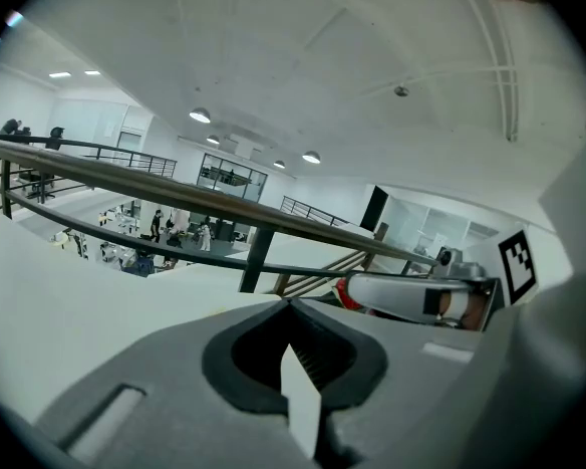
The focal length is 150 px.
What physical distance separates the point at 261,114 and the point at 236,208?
5173mm

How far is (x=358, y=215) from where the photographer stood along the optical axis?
4.43 meters

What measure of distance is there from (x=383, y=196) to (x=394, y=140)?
2022 millimetres

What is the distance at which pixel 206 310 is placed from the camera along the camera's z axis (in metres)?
0.33

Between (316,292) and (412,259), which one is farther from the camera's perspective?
(316,292)

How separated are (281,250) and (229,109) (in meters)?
4.94

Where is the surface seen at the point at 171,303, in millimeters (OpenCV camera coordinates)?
(-298, 174, 297)

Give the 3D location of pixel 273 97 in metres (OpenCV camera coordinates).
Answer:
(-0.503, -3.591, 3.147)

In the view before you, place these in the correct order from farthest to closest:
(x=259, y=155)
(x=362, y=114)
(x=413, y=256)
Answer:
1. (x=259, y=155)
2. (x=362, y=114)
3. (x=413, y=256)

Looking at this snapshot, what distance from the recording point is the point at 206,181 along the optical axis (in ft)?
19.28

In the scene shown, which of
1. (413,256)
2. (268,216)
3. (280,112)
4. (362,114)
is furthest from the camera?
(280,112)

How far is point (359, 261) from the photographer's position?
3545 mm

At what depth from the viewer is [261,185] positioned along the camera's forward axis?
6.84 meters

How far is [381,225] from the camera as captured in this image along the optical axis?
11.361 ft

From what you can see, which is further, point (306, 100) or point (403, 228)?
point (403, 228)

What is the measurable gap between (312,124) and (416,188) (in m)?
3.35

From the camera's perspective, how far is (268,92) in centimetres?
298.0

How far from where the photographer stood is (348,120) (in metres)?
3.27

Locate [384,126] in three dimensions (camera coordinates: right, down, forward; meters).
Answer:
(2.318, -2.696, 2.974)

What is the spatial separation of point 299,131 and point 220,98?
2.69 metres

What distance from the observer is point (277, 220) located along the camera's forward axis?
526 mm

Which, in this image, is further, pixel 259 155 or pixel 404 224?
pixel 259 155

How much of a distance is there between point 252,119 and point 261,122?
325 millimetres
